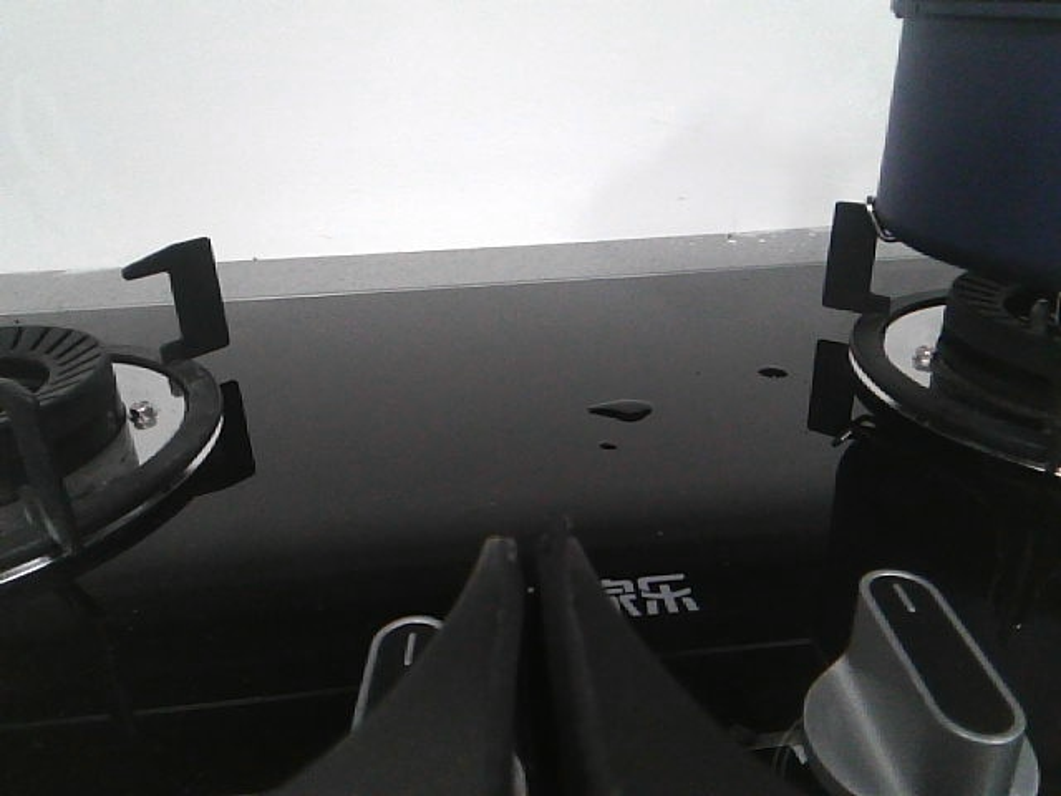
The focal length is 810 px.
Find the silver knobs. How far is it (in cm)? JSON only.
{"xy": [912, 689], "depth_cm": 14.6}
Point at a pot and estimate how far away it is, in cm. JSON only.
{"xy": [977, 135], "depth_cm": 26.5}
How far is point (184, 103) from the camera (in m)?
0.491
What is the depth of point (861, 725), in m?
0.159
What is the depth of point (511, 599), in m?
0.092
